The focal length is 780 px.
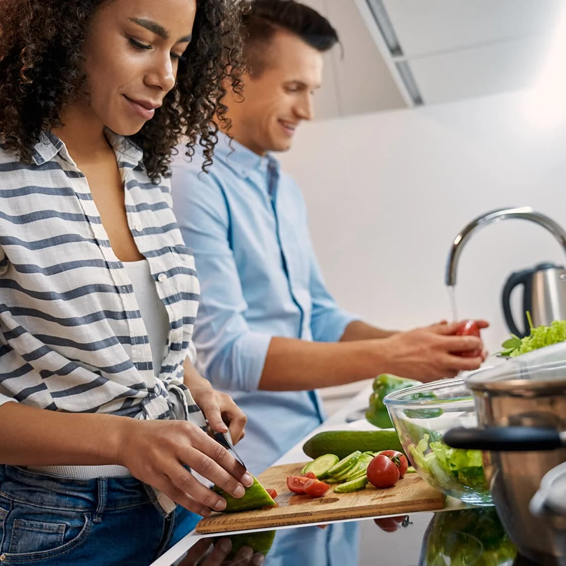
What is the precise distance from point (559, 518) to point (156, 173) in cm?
89

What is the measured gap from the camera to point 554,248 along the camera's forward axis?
2.75 m

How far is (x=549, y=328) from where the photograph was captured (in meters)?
1.03

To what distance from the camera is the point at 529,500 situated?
595mm

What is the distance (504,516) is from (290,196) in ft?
5.23

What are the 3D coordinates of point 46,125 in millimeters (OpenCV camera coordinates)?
(-326, -218, 1070)

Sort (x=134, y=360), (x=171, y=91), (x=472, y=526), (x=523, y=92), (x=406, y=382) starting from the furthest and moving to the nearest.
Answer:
(x=523, y=92), (x=406, y=382), (x=171, y=91), (x=134, y=360), (x=472, y=526)

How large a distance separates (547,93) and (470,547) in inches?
93.2

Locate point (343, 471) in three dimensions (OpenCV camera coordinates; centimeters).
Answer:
(8, 26, 107)

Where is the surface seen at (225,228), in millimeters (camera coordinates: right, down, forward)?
(-127, -120, 1715)

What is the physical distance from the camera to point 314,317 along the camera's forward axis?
7.22 ft

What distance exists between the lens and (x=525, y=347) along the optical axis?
1010mm

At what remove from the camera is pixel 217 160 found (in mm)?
1830

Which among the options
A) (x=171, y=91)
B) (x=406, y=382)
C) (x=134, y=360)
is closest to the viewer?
(x=134, y=360)

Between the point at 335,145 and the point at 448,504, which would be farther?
the point at 335,145

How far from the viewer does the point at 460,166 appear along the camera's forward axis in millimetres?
2826

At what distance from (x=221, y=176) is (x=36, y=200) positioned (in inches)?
31.3

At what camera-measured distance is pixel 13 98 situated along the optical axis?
40.8 inches

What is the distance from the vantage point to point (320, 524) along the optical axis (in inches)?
35.9

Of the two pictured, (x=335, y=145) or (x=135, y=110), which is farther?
(x=335, y=145)

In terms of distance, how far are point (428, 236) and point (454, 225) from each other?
0.34ft

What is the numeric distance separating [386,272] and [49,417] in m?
2.08

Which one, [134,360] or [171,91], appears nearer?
[134,360]
